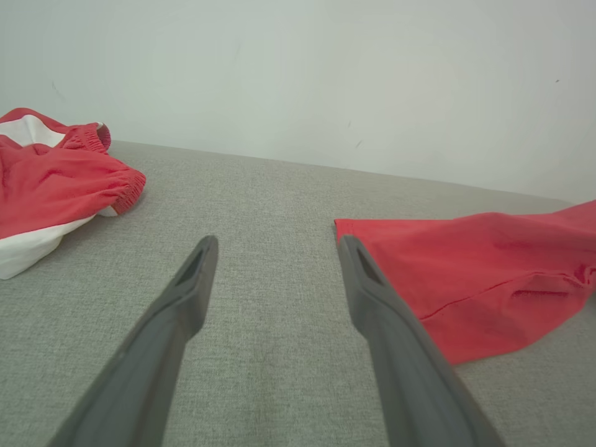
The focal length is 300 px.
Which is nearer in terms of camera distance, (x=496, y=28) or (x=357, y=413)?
(x=357, y=413)

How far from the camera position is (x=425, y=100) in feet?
2.040

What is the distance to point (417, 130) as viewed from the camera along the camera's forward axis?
651 millimetres

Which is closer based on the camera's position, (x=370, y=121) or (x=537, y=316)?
(x=537, y=316)

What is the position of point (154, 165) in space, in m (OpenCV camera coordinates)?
(-0.173, -0.070, 0.352)

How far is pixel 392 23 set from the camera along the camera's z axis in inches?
21.42

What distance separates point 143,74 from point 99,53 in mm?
77

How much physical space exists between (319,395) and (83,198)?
0.703 feet

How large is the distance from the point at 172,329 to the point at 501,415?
0.223 meters

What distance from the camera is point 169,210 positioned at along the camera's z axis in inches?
10.79

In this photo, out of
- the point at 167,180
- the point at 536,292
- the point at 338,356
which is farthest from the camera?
the point at 167,180

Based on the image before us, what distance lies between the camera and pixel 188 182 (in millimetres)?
330

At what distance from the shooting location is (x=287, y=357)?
0.185m

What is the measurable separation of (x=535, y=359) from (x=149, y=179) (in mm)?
385

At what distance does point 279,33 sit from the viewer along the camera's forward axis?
525 mm

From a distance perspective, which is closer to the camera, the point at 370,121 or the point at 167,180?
the point at 167,180

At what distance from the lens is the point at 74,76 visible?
1.649ft

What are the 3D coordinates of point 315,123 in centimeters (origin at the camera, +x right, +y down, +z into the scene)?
(3.4, -20.0, 61.2)

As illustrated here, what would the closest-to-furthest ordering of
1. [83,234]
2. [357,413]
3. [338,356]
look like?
[357,413], [338,356], [83,234]

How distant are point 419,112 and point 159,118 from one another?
515 millimetres

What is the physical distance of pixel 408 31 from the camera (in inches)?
21.85

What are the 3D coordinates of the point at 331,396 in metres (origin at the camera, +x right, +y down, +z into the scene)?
(0.020, 0.102, 0.174)
